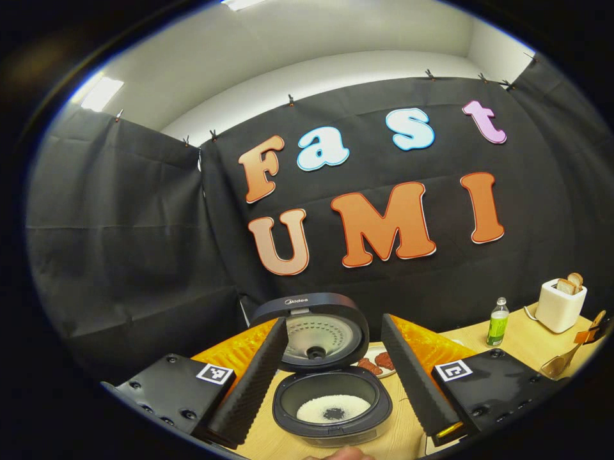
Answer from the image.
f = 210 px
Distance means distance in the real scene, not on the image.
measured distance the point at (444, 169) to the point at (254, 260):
100 cm
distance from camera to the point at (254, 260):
104 cm
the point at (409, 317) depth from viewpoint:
64 cm
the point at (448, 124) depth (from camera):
58 cm
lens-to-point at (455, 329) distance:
54 cm
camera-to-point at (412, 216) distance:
65 cm
